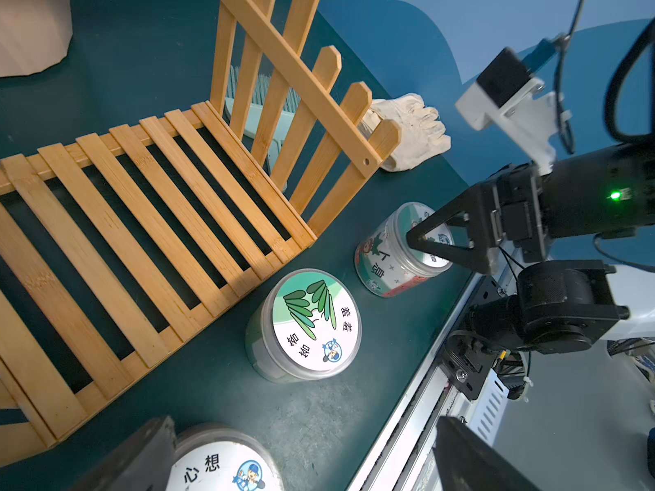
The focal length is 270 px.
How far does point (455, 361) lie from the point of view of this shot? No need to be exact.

36 centimeters

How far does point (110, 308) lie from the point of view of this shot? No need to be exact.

20 centimeters

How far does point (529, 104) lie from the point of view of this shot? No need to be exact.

23 centimeters

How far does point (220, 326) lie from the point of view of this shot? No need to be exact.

25 centimeters

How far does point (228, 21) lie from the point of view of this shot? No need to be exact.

26 centimeters

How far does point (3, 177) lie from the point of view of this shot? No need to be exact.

21 centimeters

